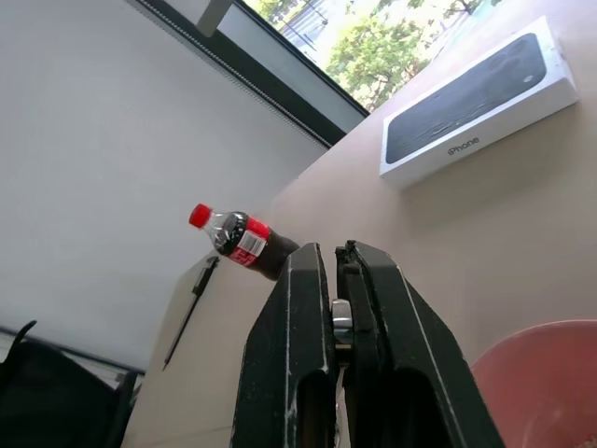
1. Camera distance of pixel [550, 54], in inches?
~11.6 inches
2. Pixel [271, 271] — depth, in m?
~0.464 meters
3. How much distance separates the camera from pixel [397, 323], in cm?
~6.3 centimeters
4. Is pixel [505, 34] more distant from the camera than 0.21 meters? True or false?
true
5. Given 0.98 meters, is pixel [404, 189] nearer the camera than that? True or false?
true
